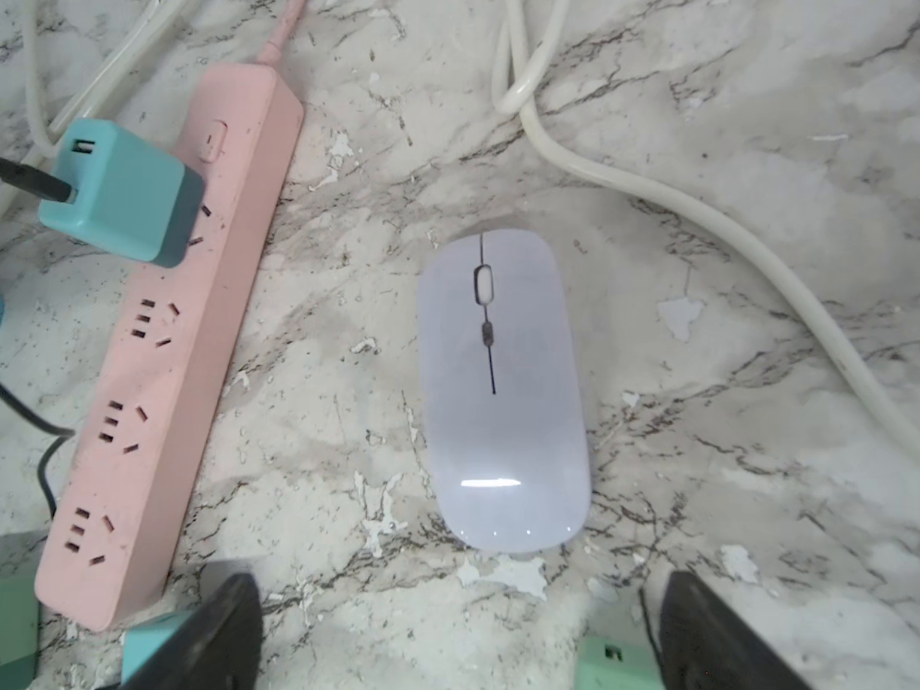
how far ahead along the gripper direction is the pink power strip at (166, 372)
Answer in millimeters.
About 113 mm.

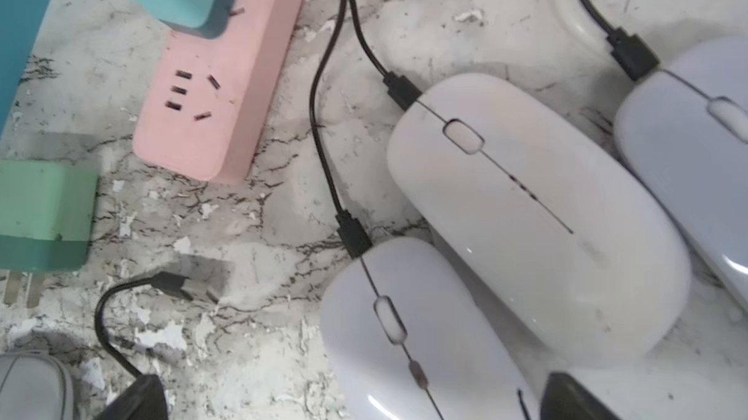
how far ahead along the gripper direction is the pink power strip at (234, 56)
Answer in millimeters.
About 103 mm.

